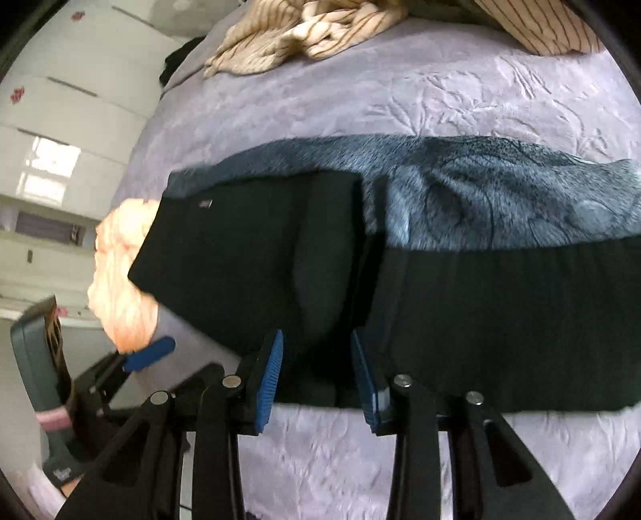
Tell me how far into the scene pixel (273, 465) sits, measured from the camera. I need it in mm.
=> Roughly 177 millimeters.
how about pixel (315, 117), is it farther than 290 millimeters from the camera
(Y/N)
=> N.
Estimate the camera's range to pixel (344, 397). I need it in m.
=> Roughly 0.149 meters.
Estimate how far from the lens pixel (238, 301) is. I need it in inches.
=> Roughly 8.2 inches.
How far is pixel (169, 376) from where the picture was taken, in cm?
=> Roughly 27.4 centimeters.
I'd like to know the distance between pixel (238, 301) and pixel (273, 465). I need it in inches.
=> Roughly 6.3 inches.
